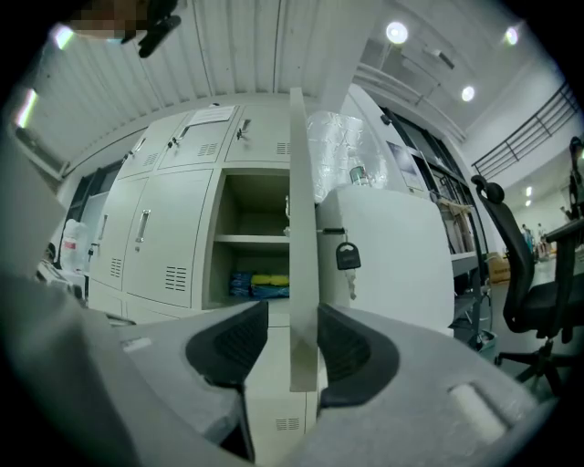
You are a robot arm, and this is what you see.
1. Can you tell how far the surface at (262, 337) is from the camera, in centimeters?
9.3
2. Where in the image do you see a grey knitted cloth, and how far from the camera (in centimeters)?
grey knitted cloth not visible
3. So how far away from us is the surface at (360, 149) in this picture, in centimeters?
57.5
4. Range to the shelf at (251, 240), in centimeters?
39.8
